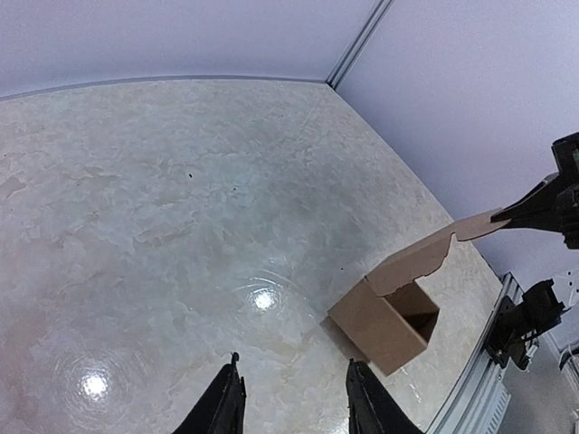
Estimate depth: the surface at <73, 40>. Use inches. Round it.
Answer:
about 15 inches
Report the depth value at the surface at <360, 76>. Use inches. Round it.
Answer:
about 34 inches
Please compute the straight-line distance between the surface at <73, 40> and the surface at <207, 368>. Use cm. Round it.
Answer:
about 52 centimetres
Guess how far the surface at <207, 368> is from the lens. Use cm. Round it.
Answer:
about 28 centimetres
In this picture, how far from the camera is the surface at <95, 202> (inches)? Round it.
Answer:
about 13 inches
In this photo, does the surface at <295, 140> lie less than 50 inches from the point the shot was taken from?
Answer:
yes
